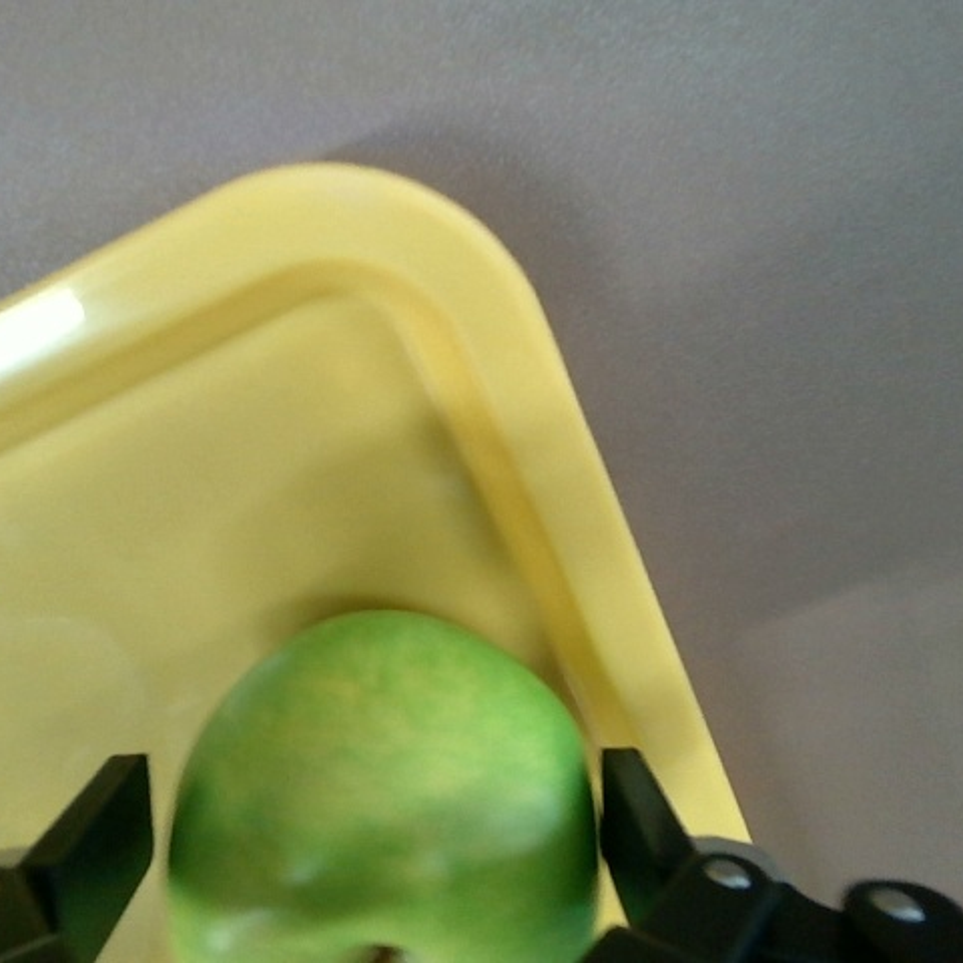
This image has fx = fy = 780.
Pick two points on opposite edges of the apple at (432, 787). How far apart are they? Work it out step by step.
True span ≈ 7.2 cm
Edges: (181, 787), (590, 787)
Span in the image = 590 - 181 = 409 px
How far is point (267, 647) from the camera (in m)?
0.181
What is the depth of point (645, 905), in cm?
11.8
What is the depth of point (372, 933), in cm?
11.8
